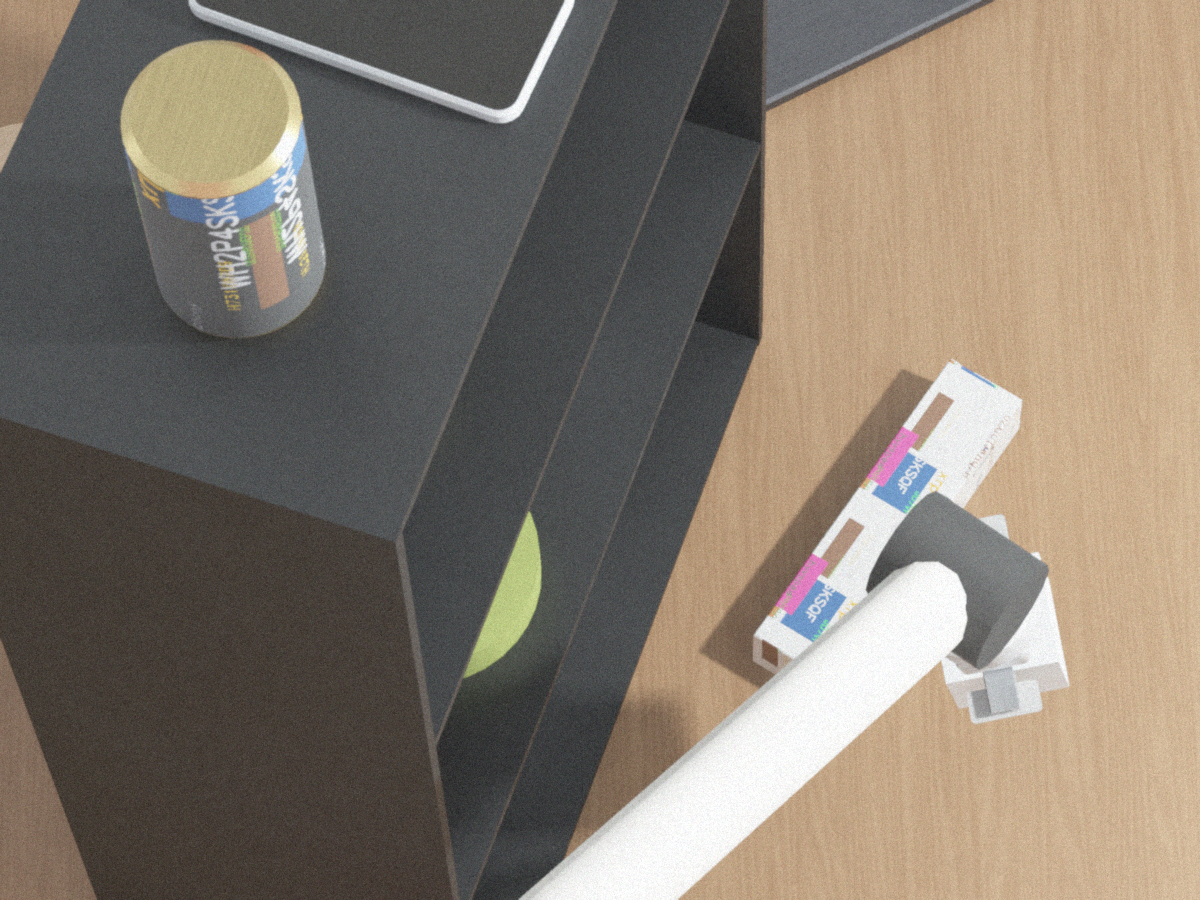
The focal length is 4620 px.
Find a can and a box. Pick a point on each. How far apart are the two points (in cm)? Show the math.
Can: at (225, 187), depth: about 167.1 cm
Box: at (907, 470), depth: about 245.0 cm
Difference across the image: about 31.7 cm
Depth difference = 245.0 - 167.1 = 77.9 cm
Distance = sqrt(difference across the image^2 + depth difference^2) = sqrt(31.7^2 + 77.9^2) = 84.1 cm
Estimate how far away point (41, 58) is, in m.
2.612
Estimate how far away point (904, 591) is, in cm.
193.3
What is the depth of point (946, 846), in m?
2.398
